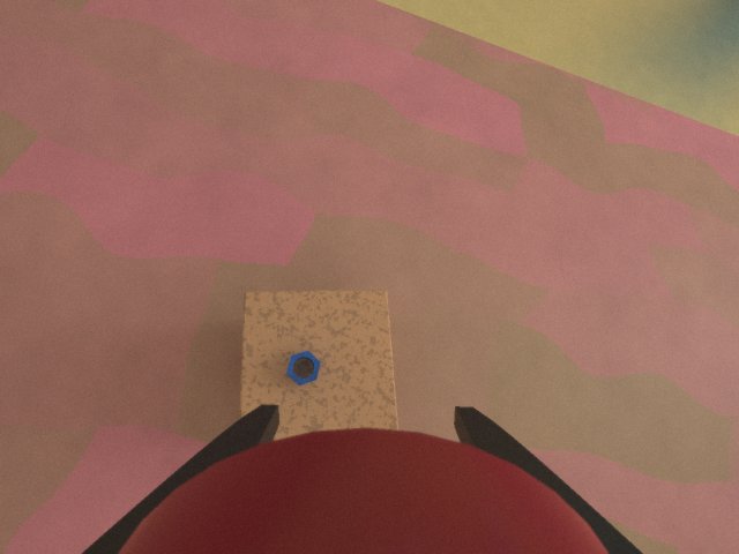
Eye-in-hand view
Of the spot at 507,44 and the box @ 340,349, which lies nearer to the camera? Tell me briefly. -> the box @ 340,349
Is the nut @ 311,359 farther from the camera than the spot at 522,75, or is it the other way around? Answer in a sentence. -> The spot at 522,75 lies farther out.
How far off is the spot at 716,518 from whoever took this picture? Answer in cm. Answer in a sentence. -> Its depth is about 24.8 centimetres.
Going by depth from the camera, is the spot at 613,136 the nearer one relative to the spot at 233,39? Answer yes or no. -> No.
quick q: the spot at 251,36 farther from cam than the spot at 627,500? Answer yes or no. -> Yes.
Tell me the distance between the spot at 522,75 and the box @ 340,349. Answer in cm. Answer in a sentence. -> I'd say 32.7 centimetres.
